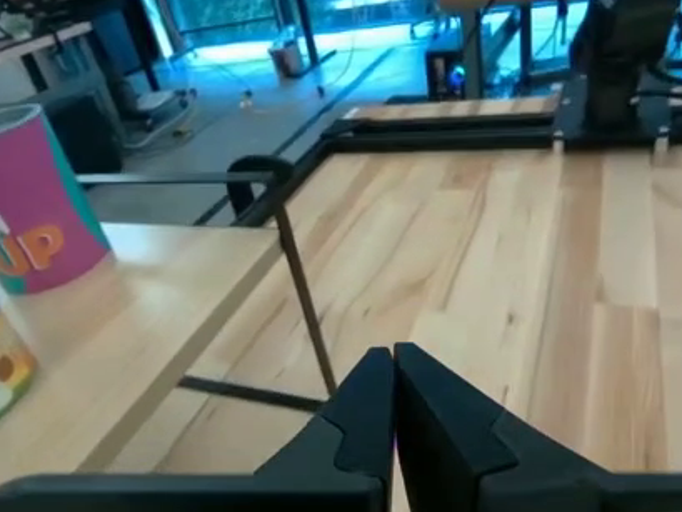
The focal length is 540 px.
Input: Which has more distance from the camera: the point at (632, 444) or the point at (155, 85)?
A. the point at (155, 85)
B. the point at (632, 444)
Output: A
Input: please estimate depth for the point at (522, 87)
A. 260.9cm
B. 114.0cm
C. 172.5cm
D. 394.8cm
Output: A
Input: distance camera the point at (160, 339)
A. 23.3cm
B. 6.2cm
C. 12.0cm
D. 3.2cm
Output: A
